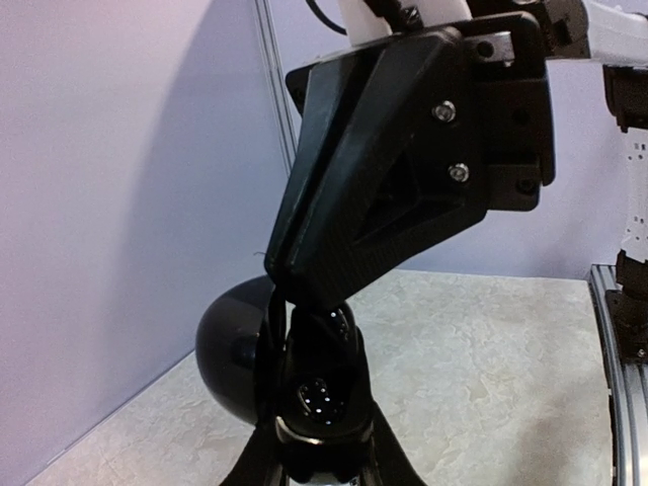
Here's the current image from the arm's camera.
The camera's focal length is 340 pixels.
- distance camera the point at (x=97, y=309)
Use cm. Don't use digits.
- forty-eight centimetres
- distance camera the point at (x=374, y=29)
Use cm. Don't use digits.
- eleven centimetres
- distance camera the point at (x=152, y=378)
Use cm. Don't use digits.
- fifty-seven centimetres
- distance camera the point at (x=317, y=286)
Use cm. Don't use digits.
- eight centimetres
- distance camera the point at (x=49, y=163)
Use cm. Don't use digits.
- forty-one centimetres
- distance camera the point at (x=137, y=260)
Use cm. Don't use digits.
- fifty-five centimetres
